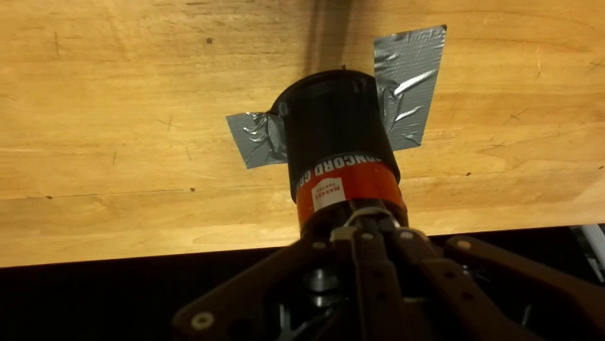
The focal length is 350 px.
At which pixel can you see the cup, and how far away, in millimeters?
(338, 127), 224 millimeters

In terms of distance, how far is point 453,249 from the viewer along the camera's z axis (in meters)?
0.120

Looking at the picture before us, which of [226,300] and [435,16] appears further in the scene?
[435,16]

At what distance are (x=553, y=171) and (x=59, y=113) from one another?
0.480 m

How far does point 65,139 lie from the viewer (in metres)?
0.273

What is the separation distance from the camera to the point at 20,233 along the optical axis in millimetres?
384

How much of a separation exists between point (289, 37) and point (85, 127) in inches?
6.77

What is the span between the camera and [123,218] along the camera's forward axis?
0.381 meters

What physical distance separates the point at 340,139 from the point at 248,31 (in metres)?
0.087

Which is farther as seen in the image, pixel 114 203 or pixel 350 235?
pixel 114 203

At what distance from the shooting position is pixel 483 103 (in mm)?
288

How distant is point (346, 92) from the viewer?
0.240 m

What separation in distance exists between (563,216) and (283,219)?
0.396m

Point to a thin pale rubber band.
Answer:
(370, 211)

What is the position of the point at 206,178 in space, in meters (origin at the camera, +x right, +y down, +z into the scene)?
(-0.094, 0.006, 0.336)

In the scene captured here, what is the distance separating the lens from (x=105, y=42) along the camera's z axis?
210 mm

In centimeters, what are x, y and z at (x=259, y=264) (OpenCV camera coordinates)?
(-1.4, 2.9, 11.0)

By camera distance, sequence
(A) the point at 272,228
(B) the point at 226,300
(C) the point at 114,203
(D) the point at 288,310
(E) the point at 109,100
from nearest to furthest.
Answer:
(B) the point at 226,300, (D) the point at 288,310, (E) the point at 109,100, (C) the point at 114,203, (A) the point at 272,228

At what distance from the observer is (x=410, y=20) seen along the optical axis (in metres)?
0.218
